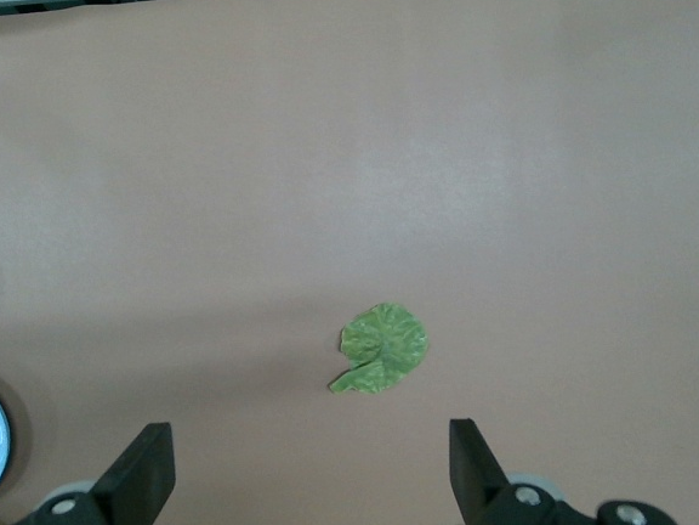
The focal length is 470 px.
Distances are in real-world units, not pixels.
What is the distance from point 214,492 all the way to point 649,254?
2.188ft

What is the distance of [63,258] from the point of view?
0.62 metres

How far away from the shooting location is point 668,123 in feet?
2.02

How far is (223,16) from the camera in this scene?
0.61 m

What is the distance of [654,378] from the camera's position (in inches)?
24.85

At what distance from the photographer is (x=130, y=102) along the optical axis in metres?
0.61

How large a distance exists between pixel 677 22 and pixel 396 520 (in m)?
0.76

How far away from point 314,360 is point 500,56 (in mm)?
470

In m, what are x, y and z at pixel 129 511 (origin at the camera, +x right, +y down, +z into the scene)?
(-0.056, 0.063, 0.119)

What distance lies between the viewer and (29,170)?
61.9cm

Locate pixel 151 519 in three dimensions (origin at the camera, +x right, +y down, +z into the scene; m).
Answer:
(-0.057, 0.073, 0.133)

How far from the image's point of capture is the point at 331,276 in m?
0.62

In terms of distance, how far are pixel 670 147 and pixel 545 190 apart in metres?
0.17

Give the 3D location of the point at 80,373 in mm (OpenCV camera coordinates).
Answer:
(-365, 151, 630)

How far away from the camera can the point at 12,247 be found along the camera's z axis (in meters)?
0.62

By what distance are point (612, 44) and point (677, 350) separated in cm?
41.5

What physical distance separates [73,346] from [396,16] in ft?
2.03

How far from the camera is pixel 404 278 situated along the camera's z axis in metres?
0.62
